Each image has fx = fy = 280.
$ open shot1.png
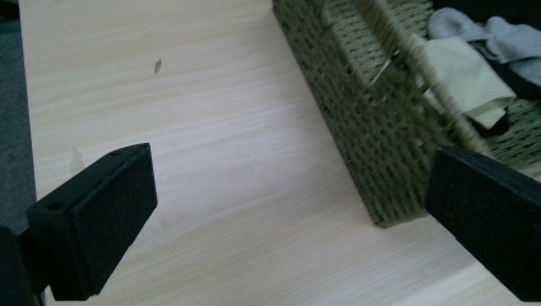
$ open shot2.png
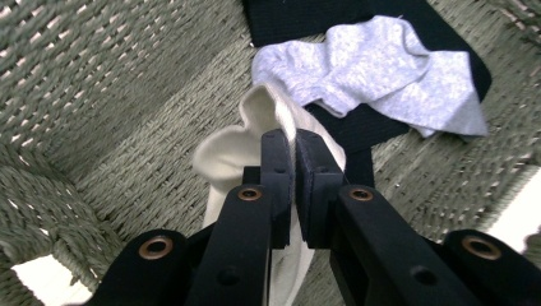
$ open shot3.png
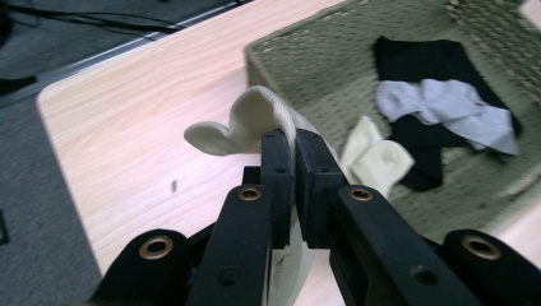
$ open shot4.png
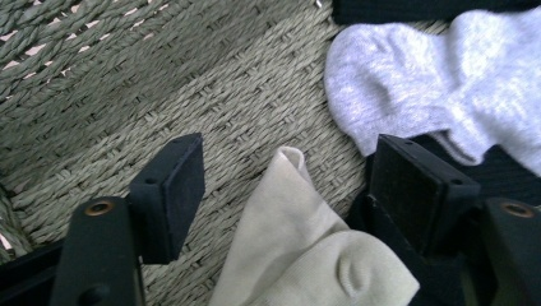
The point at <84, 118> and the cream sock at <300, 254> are 0.123 meters apart.
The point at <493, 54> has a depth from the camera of 0.139 meters.
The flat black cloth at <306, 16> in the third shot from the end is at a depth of 0.239 meters.
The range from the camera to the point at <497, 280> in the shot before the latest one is 0.052 meters.
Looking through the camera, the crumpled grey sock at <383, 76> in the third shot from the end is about 0.211 meters away.
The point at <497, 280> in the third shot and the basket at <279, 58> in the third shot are 0.304 meters apart.
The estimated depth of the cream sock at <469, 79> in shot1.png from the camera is 0.251 meters.
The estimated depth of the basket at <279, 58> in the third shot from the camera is 0.322 meters.
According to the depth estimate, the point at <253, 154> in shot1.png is 0.238 meters from the camera.
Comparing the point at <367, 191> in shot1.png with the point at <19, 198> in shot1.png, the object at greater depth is the point at <19, 198> in shot1.png.
